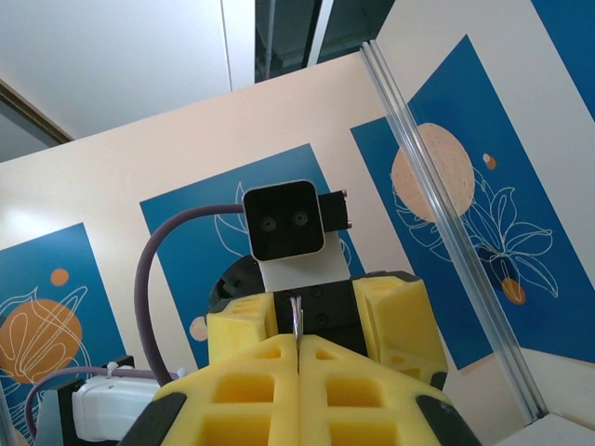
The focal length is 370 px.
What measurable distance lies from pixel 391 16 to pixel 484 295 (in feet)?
2.181

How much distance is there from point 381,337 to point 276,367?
0.050m

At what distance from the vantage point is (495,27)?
22.76 inches

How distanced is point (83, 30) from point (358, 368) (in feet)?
8.733

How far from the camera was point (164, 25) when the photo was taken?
2.214 meters

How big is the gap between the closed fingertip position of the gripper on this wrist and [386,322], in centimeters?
3.4

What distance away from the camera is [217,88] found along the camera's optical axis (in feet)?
9.697

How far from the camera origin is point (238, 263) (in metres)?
0.285

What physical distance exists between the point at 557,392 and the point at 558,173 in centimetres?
47.6

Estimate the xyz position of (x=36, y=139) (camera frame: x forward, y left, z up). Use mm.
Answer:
(2999, 2147, 690)

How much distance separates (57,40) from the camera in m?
2.141

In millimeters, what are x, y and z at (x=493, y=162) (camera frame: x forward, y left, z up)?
(686, -373, 115)

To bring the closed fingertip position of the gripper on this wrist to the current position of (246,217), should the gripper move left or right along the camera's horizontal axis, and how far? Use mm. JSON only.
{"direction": "left", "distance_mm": 28}

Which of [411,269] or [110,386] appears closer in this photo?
[110,386]

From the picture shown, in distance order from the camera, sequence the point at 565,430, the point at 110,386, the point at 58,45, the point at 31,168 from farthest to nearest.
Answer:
the point at 58,45 → the point at 31,168 → the point at 565,430 → the point at 110,386

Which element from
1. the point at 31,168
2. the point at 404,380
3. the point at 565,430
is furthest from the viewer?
the point at 31,168

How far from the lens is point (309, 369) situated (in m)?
0.072

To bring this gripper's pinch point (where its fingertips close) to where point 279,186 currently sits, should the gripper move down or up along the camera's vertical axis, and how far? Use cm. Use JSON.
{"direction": "up", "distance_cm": 5.4}

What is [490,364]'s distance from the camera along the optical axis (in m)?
0.824

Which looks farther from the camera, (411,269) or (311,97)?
(311,97)

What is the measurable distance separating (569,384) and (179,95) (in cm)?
297.0

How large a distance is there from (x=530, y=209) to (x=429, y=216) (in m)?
0.250

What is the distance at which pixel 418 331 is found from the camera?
123mm

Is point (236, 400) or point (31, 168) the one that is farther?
point (31, 168)

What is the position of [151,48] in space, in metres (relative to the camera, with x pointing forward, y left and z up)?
(2.375, 0.947, 1.142)

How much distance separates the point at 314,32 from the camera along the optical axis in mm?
2880

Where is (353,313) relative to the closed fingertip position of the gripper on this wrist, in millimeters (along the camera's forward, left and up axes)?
(89, -28, -12)
